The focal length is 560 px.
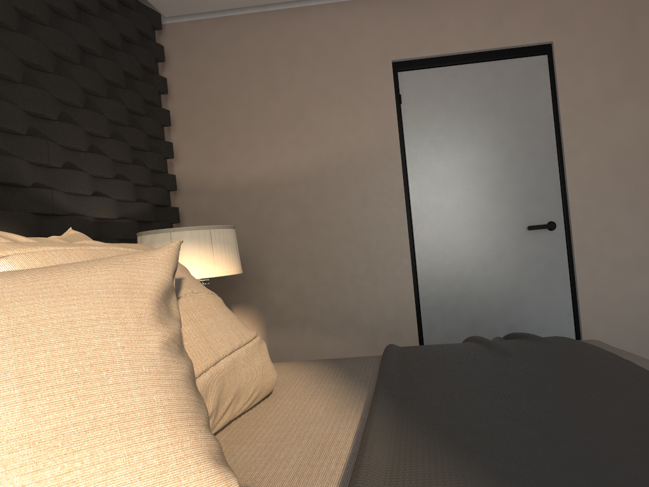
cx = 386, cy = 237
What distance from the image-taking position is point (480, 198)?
138 inches

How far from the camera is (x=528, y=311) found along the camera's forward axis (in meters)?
3.48

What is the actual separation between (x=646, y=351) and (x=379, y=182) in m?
1.93

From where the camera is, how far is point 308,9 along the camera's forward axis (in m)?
3.54

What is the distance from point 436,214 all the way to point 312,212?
0.79 meters

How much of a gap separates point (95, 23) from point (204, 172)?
42.9 inches

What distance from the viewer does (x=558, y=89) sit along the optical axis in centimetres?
342

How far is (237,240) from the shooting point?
11.7 feet

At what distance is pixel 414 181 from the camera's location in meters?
3.54

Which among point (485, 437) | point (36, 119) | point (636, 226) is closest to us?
point (485, 437)

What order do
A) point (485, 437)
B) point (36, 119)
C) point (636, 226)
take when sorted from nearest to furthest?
point (485, 437), point (36, 119), point (636, 226)

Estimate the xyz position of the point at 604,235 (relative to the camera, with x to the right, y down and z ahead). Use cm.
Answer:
(133, -1, 340)

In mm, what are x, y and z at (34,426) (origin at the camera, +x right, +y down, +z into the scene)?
(-369, 198, 585)

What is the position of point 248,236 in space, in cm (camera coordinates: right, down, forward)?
(-87, -1, 356)

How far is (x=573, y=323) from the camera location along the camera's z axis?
3.46 m

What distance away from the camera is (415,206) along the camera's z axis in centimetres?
354

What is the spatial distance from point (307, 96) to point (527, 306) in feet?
6.28

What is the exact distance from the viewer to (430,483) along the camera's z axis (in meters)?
0.72

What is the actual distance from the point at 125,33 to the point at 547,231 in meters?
2.67

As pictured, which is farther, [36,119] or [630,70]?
[630,70]

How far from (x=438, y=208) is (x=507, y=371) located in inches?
90.7

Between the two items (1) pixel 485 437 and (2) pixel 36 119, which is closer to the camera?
(1) pixel 485 437

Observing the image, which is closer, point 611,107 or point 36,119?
point 36,119
